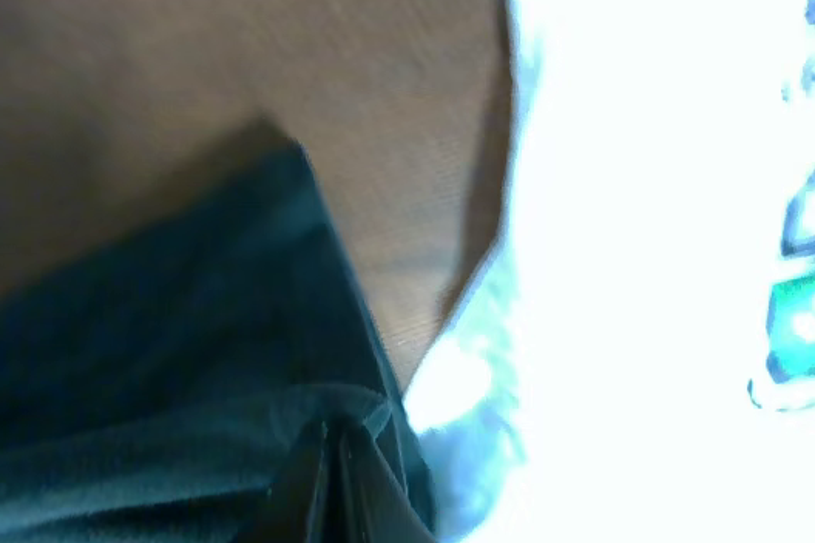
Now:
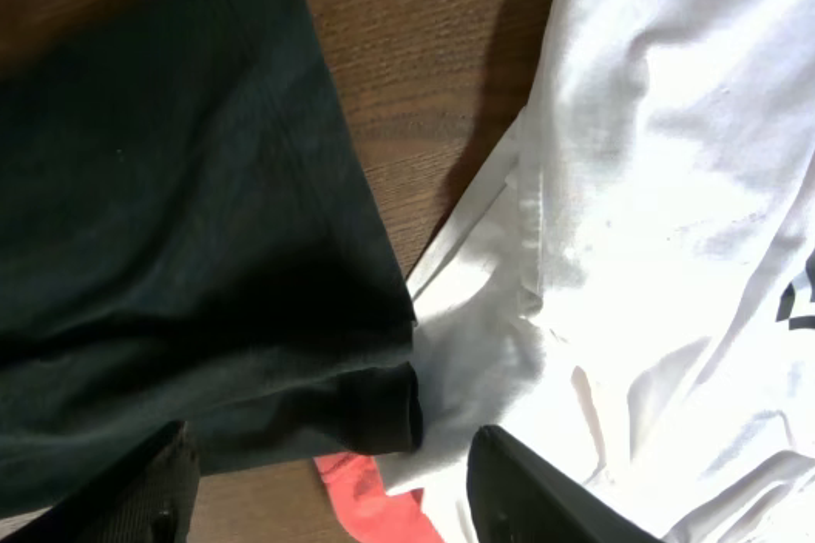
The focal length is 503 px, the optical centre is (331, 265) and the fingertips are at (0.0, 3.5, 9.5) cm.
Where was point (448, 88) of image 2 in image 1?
[435, 231]
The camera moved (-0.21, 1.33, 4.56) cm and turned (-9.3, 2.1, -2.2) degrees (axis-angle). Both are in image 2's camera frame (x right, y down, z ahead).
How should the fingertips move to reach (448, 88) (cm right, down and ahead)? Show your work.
Match in image 1: (435, 231)
Lens distortion: small
Corrected for the turn = (435, 231) rotated by (9.3, -2.1, 2.2) degrees = (421, 152)
Parallax in y = 152 − 88 = 64 px
Pixels from centre = 152 − 265 = -113 px
Depth = (focal length × move down − pixels from centre × move ahead) ÷ parallax = (503 × 1.33 − (-113) × 4.56) ÷ 64 = (668.99 − (-515.28)) ÷ 64 = 1184.27 ÷ 64 = 18.5 cm
Right of the camera = (x − centre x) × depth ÷ focal length = (448 − 331) × 18.5 ÷ 503 = 4.3 cm
Down from the camera = (y − centre y) × depth ÷ focal length = (88 − 265) × 18.5 ÷ 503 = -6.5 cm
From the fingertips = (right, down, depth) − fingertips = (4.3, -6.5, 18.5) − (0.0, 3.5, 9.5) = (4.3, -10.0, 9.0) cm
Between the fingers? no
